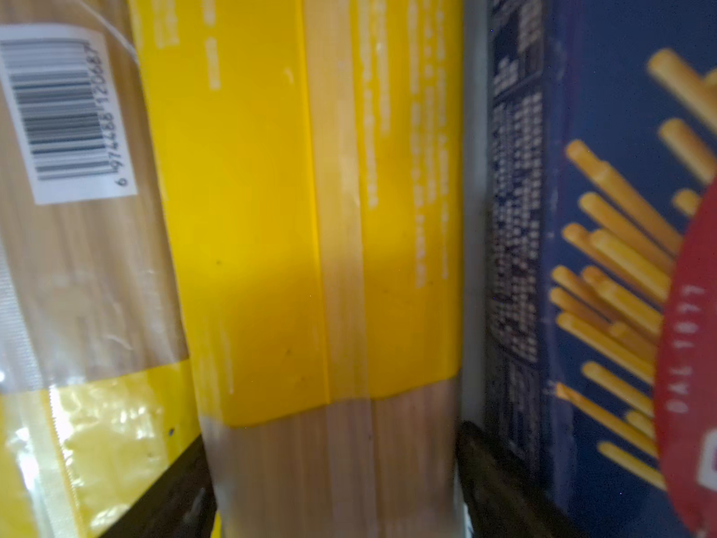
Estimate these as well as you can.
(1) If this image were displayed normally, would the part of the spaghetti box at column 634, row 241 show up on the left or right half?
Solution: right
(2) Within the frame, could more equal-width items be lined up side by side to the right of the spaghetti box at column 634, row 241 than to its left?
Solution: no
